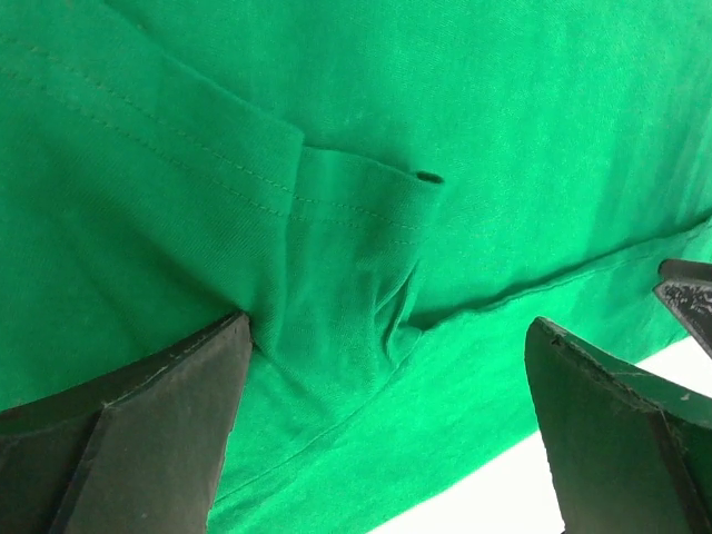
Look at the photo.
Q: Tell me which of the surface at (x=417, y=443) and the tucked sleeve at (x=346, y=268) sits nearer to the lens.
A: tucked sleeve at (x=346, y=268)
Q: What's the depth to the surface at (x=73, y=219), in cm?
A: 11.8
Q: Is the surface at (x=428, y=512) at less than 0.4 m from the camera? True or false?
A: True.
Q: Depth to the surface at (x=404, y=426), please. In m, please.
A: 0.221
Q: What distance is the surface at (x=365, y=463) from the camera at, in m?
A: 0.214
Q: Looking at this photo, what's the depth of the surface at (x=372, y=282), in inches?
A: 6.8
